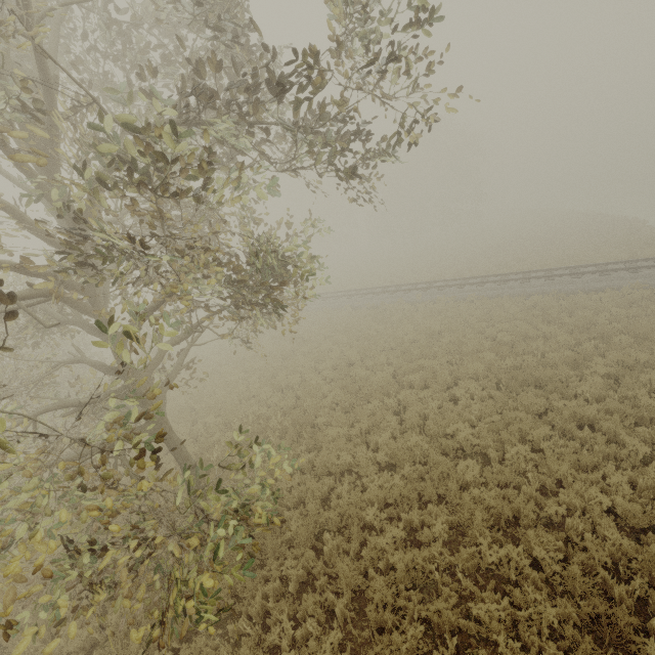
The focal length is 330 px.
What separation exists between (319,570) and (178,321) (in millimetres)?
6010

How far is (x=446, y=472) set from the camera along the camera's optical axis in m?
7.96

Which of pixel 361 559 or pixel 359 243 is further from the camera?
pixel 359 243

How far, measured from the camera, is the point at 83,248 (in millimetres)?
5984

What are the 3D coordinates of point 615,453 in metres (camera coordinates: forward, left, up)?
(7.76, -6.82, -2.99)

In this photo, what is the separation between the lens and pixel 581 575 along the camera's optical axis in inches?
226

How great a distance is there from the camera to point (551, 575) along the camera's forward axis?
5.71 meters

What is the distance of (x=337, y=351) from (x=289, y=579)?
10709 mm

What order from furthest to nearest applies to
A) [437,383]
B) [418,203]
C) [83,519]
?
[418,203] > [437,383] > [83,519]

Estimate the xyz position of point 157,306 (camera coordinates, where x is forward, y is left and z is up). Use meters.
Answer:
(7.16, 3.73, 0.46)

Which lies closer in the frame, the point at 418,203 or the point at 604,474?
the point at 604,474

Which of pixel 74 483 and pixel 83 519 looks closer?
pixel 83 519

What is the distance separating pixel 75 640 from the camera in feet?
20.8

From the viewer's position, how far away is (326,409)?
12.1 metres

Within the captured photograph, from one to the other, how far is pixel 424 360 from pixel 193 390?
1175 cm

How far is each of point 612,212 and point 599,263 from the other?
30.6 m

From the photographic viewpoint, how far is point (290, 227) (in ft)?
27.0

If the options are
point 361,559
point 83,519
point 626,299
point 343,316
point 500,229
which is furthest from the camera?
point 500,229

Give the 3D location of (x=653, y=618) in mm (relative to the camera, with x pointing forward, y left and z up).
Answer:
(4793, -4771, -4261)

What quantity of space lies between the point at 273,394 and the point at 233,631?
28.9 feet

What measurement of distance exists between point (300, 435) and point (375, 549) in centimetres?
474
